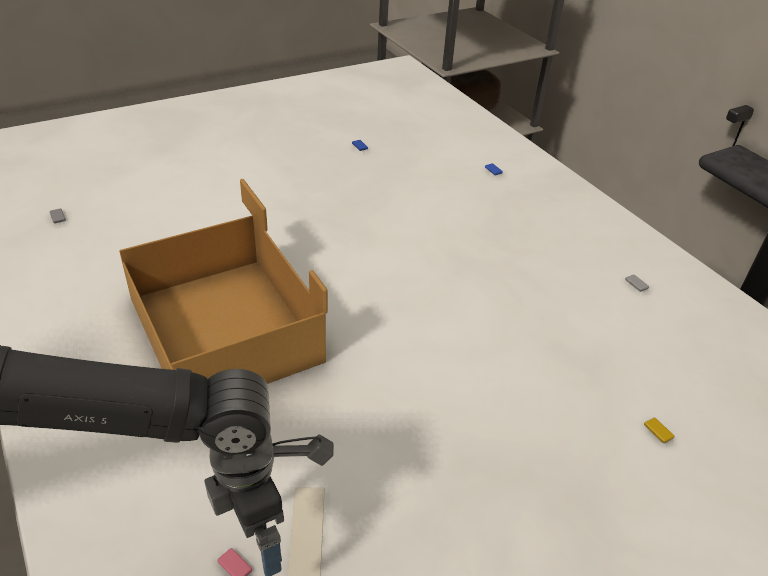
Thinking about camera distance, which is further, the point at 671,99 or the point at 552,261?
the point at 671,99

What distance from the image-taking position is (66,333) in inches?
50.50

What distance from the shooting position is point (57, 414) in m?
0.670

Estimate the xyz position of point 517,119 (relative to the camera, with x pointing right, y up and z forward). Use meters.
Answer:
(0.554, 0.700, 2.942)

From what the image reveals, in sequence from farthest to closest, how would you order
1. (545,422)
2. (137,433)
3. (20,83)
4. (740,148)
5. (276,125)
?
(20,83) > (740,148) > (276,125) > (545,422) > (137,433)

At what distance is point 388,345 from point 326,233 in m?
0.366

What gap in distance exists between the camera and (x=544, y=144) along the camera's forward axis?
3235 millimetres

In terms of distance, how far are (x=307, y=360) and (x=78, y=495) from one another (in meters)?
0.409

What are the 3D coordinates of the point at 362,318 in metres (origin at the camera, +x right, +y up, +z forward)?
(-0.041, -0.058, 1.351)

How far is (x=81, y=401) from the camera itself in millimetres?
668

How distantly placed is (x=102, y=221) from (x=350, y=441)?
803 mm

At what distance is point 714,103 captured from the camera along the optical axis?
2.411m

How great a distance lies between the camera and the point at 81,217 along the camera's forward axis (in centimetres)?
155.7

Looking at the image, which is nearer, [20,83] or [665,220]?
[665,220]

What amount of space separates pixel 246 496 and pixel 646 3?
2408 mm

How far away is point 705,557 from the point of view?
1.004 metres

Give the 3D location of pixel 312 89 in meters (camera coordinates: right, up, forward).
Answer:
(-0.212, 0.590, 2.104)

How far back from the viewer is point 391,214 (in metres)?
1.623

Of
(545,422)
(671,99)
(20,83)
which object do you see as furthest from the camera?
(20,83)

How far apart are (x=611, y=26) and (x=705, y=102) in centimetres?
50.4

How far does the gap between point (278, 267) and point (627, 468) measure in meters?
0.700

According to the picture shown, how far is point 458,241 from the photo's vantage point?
155.5 centimetres

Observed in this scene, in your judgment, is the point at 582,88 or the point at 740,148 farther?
the point at 582,88
